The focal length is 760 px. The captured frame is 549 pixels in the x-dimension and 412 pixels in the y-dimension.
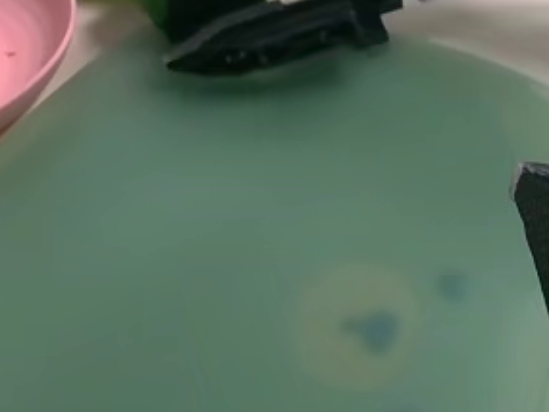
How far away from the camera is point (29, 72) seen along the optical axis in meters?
0.315

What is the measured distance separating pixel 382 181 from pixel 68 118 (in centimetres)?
12.4

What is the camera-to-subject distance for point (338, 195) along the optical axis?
0.272m

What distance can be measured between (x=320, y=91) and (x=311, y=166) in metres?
0.048

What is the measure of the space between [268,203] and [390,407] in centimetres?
8.2

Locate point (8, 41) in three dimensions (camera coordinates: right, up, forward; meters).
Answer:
(-0.122, 0.075, 0.335)

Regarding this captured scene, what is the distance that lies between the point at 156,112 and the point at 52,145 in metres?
0.044

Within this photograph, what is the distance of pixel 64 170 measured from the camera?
0.275 meters

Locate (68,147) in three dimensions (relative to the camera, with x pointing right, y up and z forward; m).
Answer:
(-0.079, 0.022, 0.285)

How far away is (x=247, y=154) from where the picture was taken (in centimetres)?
28.5

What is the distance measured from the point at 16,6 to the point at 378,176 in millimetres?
194

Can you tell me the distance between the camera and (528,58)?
343 mm

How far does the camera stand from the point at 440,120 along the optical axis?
1.001 ft

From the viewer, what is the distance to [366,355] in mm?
227

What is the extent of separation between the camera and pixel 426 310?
240 mm

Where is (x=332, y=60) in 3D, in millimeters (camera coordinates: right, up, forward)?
(25, 63, 332)

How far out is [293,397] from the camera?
0.708 ft
